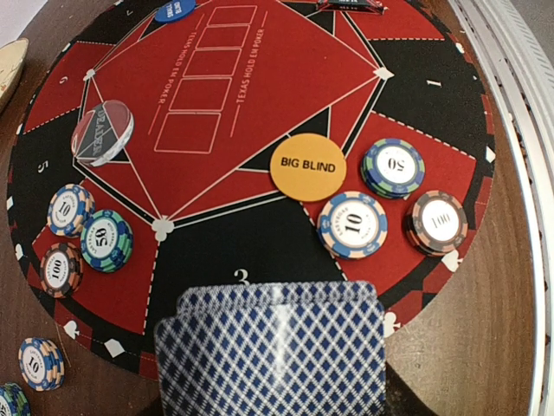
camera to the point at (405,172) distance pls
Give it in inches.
6.8 in
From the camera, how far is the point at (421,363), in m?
0.148 m
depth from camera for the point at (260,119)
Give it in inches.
7.9 in
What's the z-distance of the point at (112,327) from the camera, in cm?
16.1 cm
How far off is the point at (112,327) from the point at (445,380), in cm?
21.7 cm
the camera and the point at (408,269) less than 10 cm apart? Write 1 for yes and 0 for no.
0
